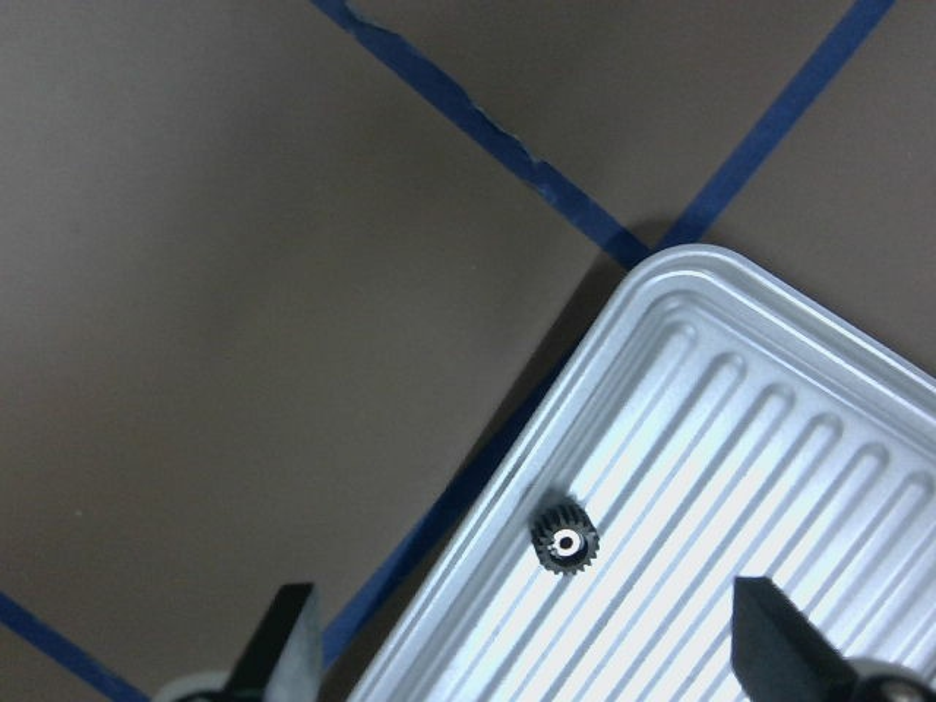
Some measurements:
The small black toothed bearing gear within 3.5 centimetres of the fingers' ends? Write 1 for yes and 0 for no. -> 0
